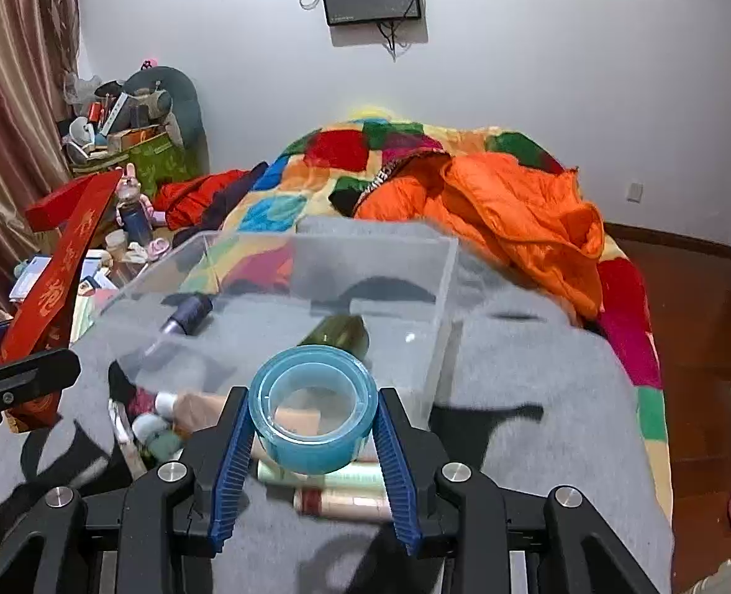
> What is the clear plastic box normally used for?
Storing small items
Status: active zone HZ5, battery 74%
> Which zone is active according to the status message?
Zone HZ5
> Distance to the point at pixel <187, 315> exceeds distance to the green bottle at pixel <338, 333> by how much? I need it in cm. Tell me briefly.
Around 5.9 centimetres, I think.
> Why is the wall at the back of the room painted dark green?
The back wall isn't dark green; it is a pale, whitish colour.
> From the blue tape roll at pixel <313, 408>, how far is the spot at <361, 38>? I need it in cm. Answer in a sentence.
I'd say 173.8 centimetres.
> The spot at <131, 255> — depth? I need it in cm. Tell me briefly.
Roughly 100.6 centimetres from the viewpoint.
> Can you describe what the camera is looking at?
A gripper is holding a round blue item over a bed with a grey cover and a colourful patchwork blanket. A clear plastic box and several small tubes and bottles lie on the bed, with bright clothing behind them. There is a cluttered pile of belongings on the left, near a curtain.
